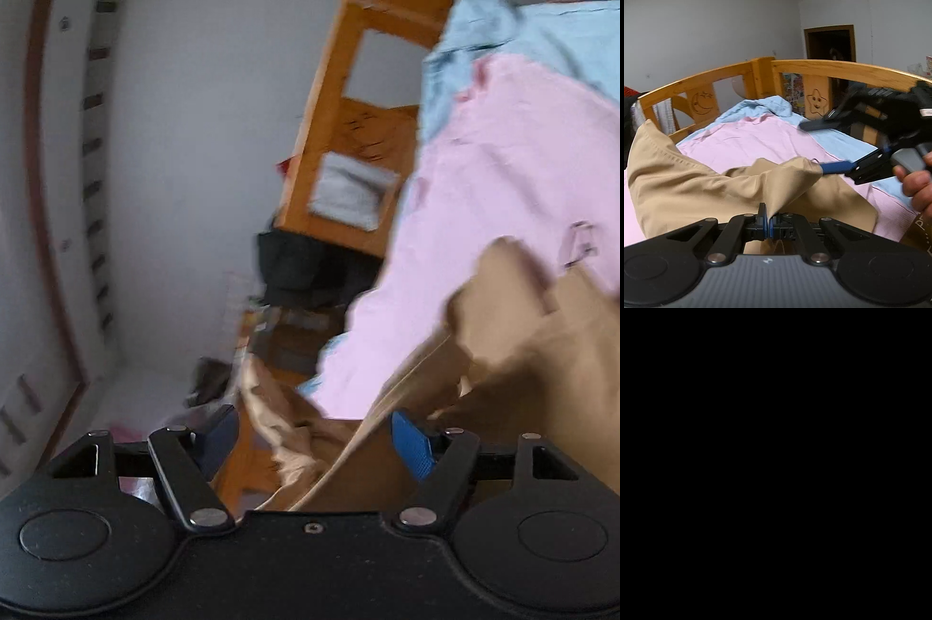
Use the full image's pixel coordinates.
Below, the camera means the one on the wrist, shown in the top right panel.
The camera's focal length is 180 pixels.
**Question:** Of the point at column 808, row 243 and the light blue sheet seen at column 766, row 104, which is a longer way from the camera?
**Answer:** Looking at the point at column 808, row 243 and the light blue sheet seen at column 766, row 104, the one further back is the light blue sheet seen at column 766, row 104.

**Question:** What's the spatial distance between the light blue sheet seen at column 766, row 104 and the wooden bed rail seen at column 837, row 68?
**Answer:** The 3D distance between the light blue sheet seen at column 766, row 104 and the wooden bed rail seen at column 837, row 68 comes to 33.2 cm.

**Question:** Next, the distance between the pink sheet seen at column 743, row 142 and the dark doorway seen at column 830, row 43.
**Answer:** The estimated distance from the dark doorway seen at column 830, row 43 to the pink sheet seen at column 743, row 142 is 268.3 cm.

